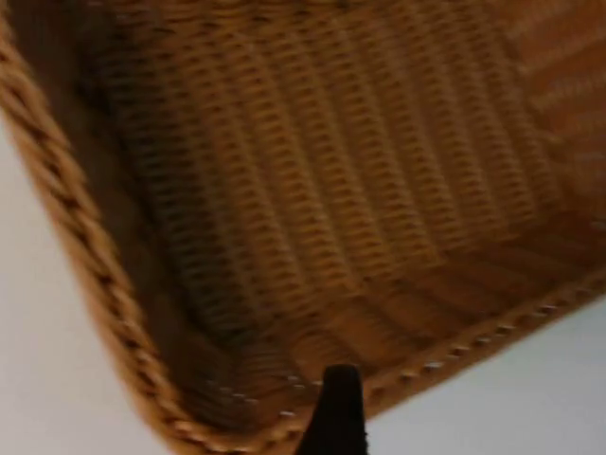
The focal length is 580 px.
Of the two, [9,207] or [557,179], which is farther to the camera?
[557,179]

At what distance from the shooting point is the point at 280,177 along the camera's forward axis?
0.269 metres

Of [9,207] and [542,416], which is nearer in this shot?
[9,207]

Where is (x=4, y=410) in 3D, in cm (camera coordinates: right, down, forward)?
(-12.1, 6.9, 23.4)

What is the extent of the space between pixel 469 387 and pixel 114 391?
178 millimetres

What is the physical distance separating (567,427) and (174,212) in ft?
0.802

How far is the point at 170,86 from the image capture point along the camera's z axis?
0.255m

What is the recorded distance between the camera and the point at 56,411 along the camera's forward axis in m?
0.240

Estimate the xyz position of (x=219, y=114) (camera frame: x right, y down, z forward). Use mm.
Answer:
(-39, -55, 261)

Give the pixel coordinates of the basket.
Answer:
(312, 190)

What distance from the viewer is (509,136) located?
0.316 metres

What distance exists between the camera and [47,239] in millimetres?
245

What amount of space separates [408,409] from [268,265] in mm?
105

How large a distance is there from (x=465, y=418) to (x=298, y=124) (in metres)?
0.173

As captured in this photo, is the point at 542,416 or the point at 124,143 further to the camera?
the point at 542,416

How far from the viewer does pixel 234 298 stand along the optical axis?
25.8 centimetres

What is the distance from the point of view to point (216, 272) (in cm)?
25.6

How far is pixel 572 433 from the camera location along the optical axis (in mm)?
327
